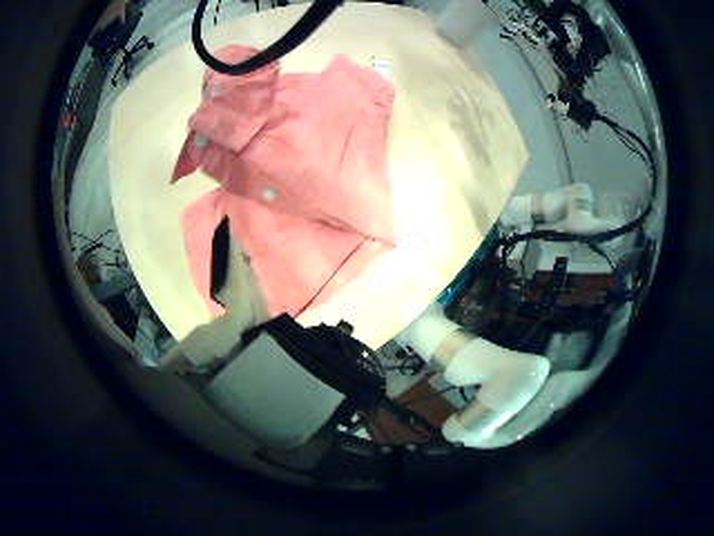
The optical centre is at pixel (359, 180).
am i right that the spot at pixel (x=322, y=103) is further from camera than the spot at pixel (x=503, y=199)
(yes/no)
no
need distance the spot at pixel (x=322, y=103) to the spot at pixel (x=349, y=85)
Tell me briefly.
Approximately 0.057m.
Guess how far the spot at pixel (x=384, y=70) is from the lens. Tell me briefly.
Depth: 0.325m.
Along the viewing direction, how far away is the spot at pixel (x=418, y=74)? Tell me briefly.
Somewhere near 0.360m.
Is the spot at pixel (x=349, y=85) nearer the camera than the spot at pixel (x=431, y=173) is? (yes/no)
yes
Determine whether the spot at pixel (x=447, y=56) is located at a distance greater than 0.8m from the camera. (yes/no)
no
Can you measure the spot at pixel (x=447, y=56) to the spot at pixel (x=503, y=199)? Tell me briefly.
About 0.484m, straight-line.
